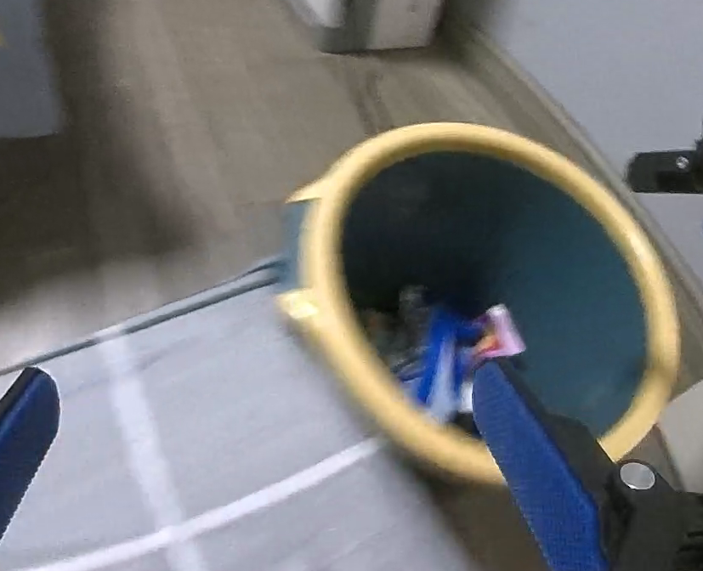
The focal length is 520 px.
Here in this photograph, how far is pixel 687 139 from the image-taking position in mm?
578

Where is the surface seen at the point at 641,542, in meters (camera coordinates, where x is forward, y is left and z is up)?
(0.061, -0.043, -0.038)

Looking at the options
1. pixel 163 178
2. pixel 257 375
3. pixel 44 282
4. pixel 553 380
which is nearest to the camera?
pixel 257 375

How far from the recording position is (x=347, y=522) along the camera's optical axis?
0.786ft

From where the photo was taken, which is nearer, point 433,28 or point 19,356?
point 19,356

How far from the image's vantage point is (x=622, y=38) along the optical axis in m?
0.613

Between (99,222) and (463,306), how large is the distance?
16.85 inches

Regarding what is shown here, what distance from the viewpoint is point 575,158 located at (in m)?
0.763

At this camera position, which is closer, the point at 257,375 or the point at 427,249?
the point at 257,375

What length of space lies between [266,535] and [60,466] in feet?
0.354

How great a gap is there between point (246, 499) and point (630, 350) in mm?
270

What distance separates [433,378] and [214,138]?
1.500ft

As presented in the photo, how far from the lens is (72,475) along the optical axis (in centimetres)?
22.2

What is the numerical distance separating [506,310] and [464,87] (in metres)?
0.551

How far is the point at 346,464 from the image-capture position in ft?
0.835

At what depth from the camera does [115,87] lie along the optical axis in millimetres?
711

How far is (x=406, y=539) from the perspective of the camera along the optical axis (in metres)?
0.240

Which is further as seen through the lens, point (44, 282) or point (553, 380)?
point (44, 282)

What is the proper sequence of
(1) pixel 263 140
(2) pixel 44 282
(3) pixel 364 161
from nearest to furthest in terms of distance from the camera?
(3) pixel 364 161, (2) pixel 44 282, (1) pixel 263 140

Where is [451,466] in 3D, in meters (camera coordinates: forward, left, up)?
(0.235, -0.049, -0.086)

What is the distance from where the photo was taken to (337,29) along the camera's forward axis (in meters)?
0.818

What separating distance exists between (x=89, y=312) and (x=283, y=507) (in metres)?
0.377

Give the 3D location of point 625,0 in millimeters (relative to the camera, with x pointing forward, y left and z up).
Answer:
(581, -403, 375)
